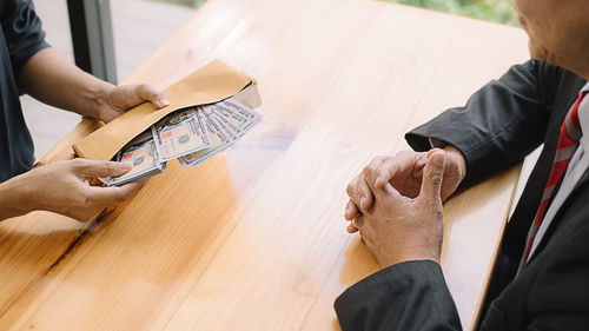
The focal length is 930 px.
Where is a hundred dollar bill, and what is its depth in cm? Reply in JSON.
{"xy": [139, 160], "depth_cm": 117.2}
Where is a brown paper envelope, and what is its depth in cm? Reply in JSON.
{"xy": [178, 98], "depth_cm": 123.3}
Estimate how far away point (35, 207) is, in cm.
112.7
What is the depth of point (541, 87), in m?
1.281
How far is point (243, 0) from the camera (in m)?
1.523
